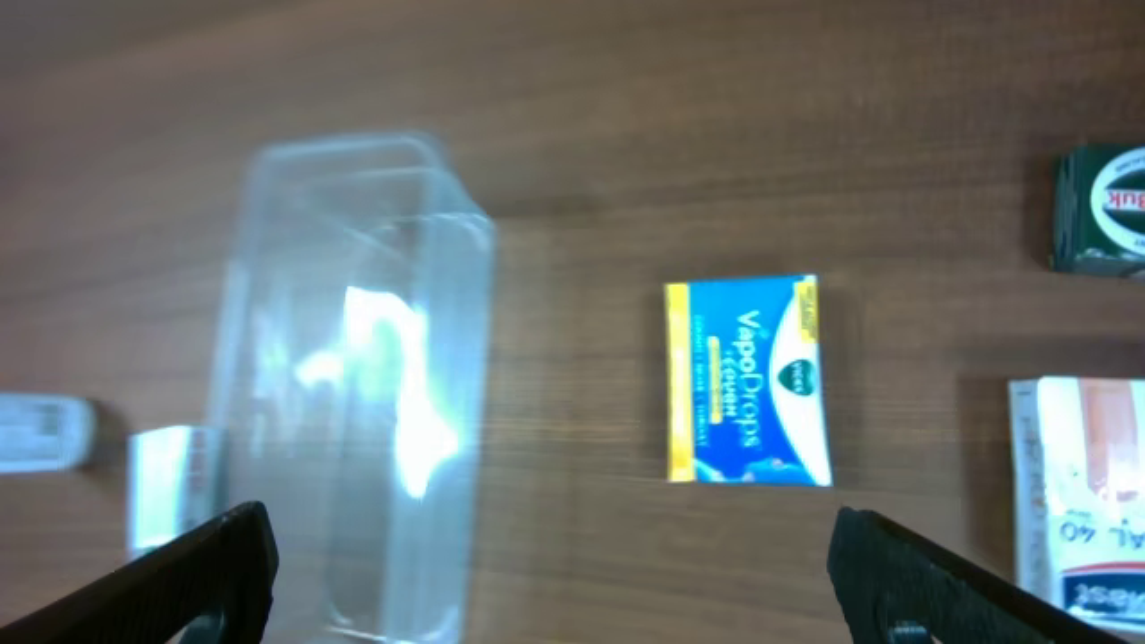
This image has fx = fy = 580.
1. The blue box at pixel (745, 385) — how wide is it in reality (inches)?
3.1in
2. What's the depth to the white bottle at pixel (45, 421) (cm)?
45.2cm
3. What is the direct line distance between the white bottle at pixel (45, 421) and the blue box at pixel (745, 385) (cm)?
52.7cm
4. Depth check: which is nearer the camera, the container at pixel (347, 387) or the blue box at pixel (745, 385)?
the blue box
